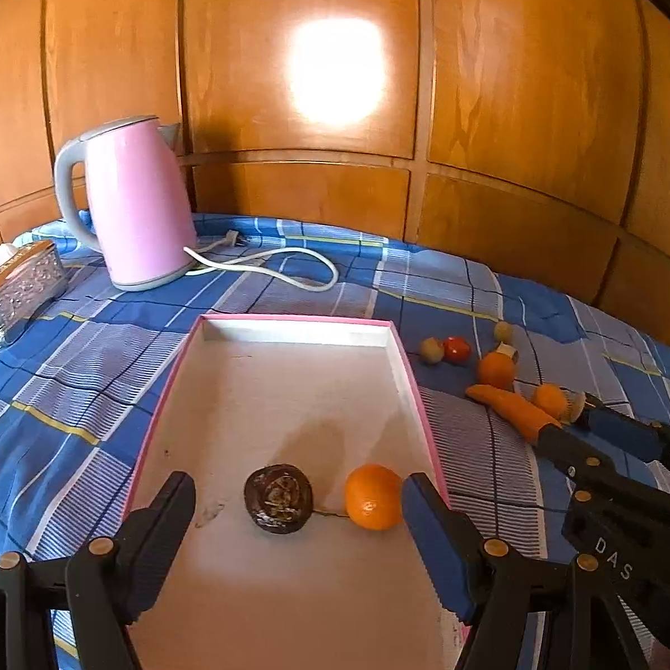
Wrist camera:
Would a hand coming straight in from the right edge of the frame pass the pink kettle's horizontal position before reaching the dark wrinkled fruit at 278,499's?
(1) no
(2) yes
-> 1
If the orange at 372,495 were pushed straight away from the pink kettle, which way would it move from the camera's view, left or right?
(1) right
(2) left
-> 1
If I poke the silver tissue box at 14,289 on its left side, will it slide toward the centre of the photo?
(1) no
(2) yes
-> 2
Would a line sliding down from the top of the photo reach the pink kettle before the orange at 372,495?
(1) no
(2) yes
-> 2
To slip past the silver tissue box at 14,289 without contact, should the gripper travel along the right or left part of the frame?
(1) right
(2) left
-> 1
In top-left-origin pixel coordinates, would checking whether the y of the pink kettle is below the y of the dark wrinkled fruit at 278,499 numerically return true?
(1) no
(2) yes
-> 2
